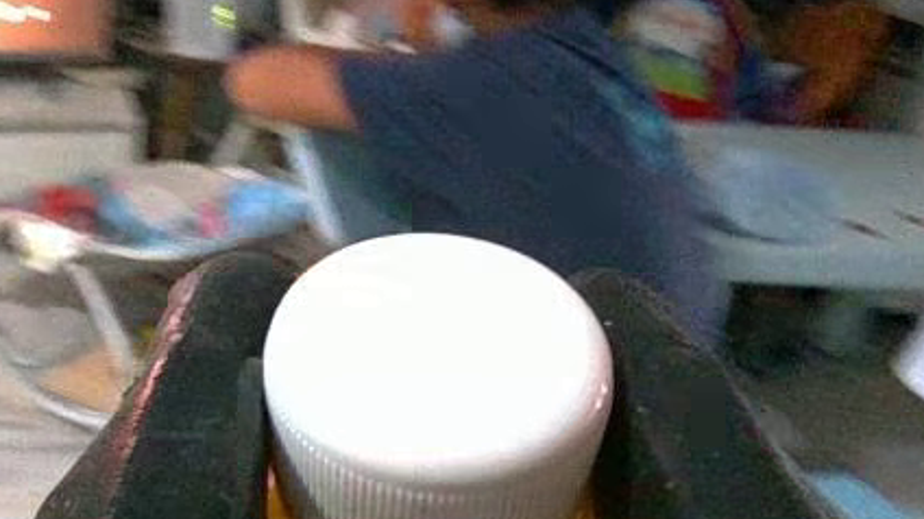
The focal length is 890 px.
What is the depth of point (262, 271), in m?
0.087
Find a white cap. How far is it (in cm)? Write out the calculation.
Pixel: (441, 371)
Edge pixels: (273, 420), (604, 420)
Size in the image = 604 - 273 = 331 px
Physical size ~ 2.5 cm
Distance from the camera = focal length * physical size / size in the image = 890 * 2.5 / 331 = 6.7 cm
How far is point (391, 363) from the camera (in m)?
0.068
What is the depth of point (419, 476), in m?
0.062
